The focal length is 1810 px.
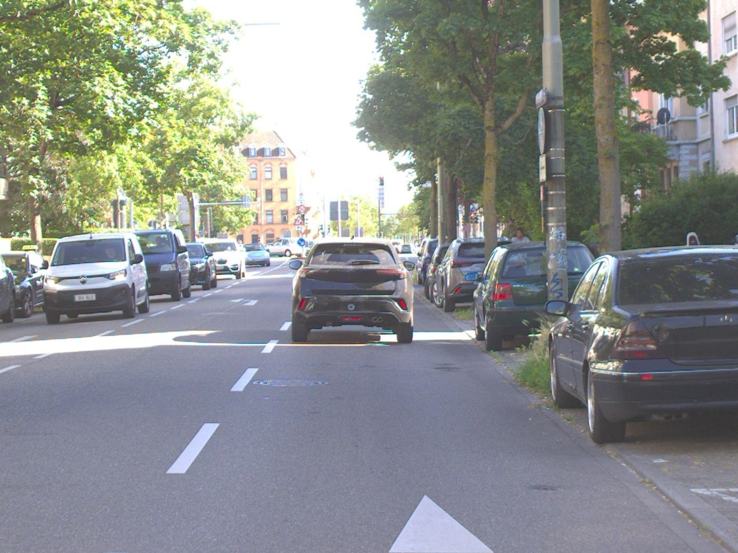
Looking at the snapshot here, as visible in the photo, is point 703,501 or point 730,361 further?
point 730,361

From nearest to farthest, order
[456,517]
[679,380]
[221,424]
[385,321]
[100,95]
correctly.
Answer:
[456,517]
[679,380]
[221,424]
[385,321]
[100,95]

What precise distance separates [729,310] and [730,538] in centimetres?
339

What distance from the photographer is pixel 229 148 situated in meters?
79.1

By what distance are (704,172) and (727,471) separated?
56762mm

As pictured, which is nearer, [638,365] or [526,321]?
[638,365]

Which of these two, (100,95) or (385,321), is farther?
(100,95)

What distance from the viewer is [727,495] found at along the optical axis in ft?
34.8

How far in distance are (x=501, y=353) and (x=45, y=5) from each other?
1191cm

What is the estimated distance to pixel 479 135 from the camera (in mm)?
44483

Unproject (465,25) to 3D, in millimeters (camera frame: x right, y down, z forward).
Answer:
(1739, -4473, 32467)

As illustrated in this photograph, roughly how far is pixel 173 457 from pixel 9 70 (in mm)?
20534

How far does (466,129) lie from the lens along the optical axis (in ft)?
144

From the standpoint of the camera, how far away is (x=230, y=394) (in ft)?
56.8

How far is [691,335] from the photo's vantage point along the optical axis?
12.3 meters

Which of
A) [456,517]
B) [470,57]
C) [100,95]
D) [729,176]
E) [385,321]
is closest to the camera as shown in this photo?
[456,517]

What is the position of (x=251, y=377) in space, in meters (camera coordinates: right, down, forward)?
(-1.25, 1.07, 19.22)

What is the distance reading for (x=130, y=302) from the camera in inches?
1443

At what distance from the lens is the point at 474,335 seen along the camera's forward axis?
27.8 meters

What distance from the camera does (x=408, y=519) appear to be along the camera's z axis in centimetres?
984

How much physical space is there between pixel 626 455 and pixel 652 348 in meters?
0.89

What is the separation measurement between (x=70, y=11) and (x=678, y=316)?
69.8ft

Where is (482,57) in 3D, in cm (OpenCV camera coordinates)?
(217, -418, 3470)
